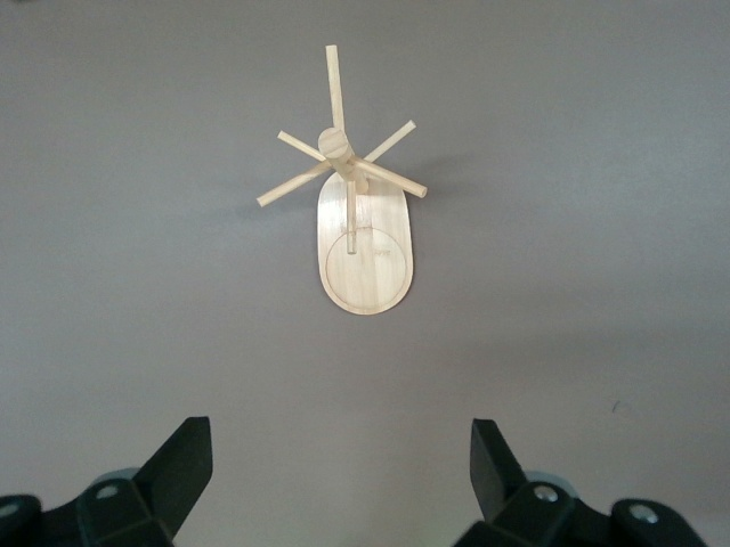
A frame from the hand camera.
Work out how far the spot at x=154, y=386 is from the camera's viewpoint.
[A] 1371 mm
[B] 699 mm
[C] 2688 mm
[B]

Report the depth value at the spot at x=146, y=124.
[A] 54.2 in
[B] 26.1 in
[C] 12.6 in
[B]

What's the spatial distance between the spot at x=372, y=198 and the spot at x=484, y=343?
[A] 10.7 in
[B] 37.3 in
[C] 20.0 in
[A]

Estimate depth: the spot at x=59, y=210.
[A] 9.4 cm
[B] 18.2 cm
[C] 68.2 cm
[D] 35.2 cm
[C]

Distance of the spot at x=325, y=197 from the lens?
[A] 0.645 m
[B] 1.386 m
[A]

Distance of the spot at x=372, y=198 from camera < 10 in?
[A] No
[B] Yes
[A]

